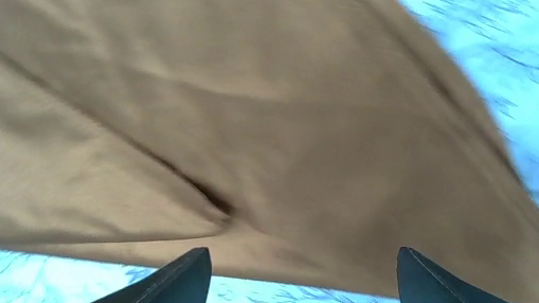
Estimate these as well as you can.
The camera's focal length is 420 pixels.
### How far away from the fingertips is the cloth near (x=123, y=63) (millimeters)? Answer in JSON.
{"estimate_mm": 128}

